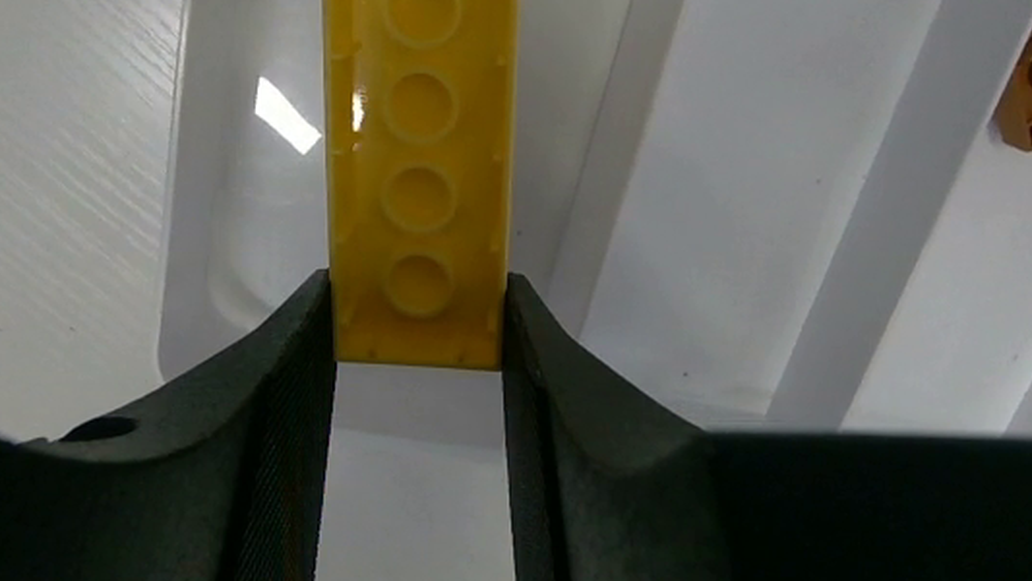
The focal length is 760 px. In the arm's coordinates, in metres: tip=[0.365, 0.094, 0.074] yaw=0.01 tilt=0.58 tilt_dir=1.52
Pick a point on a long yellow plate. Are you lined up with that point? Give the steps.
Long yellow plate: at (421, 74)
Spot straight below the gripper: (422, 284)
Gap right in the image ≈ -0.001 m
Gap up in the image ≈ 0.043 m
Image right, in the arm's axes = (cos(yaw), sin(yaw)) = (cos(0.01), sin(0.01)) = (1.000, 0.010)
Image up, in the arm's axes = (-sin(yaw), cos(yaw)) = (-0.010, 1.000)
Move = gap right · image right + gap up · image up = -0.001 · (1.000, 0.010) + 0.043 · (-0.010, 1.000) = (-0.001, 0.043) m
Target = tip + move = (0.365, 0.094) + (-0.001, 0.043) = (0.364, 0.137) m
Length of the move = √((-0.001)² + 0.043²) = 0.043 m
Lined up (within 0.02 m)? 0.043 ≥ 0.02, so no
